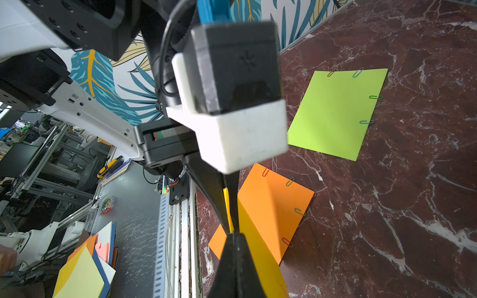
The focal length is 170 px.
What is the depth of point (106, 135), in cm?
34.9
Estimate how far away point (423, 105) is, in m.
0.293
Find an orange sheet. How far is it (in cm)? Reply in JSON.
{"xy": [270, 200], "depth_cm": 35.4}
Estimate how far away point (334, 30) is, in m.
0.491
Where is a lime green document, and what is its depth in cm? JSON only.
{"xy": [327, 129], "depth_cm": 36.3}
